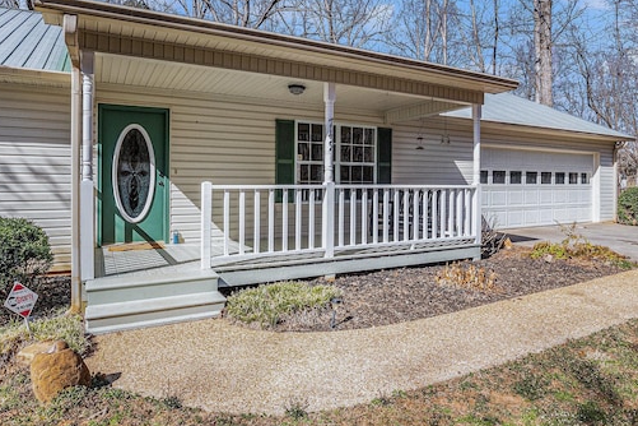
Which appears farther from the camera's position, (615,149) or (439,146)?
(615,149)

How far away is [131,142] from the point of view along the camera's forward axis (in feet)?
21.0

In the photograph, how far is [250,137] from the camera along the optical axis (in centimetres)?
717

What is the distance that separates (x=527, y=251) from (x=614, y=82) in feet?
57.7

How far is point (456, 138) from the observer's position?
31.8 ft

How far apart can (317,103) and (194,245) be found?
3.10 metres

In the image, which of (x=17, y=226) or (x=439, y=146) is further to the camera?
(x=439, y=146)

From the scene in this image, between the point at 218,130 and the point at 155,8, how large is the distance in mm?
11156

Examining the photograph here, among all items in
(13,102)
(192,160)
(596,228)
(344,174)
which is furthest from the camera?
(596,228)

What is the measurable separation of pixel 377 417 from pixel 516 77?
24.3 metres

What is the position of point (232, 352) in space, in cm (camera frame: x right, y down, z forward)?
(-70, 112, 364)

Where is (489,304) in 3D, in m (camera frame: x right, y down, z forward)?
(1.95, 1.03, 5.07)

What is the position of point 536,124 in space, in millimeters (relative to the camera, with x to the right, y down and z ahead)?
(5216, -2121, 10525)

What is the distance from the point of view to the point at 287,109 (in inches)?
291

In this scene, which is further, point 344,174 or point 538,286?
point 344,174

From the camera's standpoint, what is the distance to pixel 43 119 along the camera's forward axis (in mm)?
5889

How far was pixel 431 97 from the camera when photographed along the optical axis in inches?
251

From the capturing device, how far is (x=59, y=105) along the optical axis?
19.5 feet

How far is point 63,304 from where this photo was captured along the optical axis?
16.1ft

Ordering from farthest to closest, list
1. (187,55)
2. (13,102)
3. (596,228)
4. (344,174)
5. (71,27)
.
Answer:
(596,228)
(344,174)
(13,102)
(187,55)
(71,27)

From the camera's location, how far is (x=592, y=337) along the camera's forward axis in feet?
13.0

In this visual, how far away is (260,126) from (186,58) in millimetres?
2648

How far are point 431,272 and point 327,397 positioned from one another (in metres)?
3.83
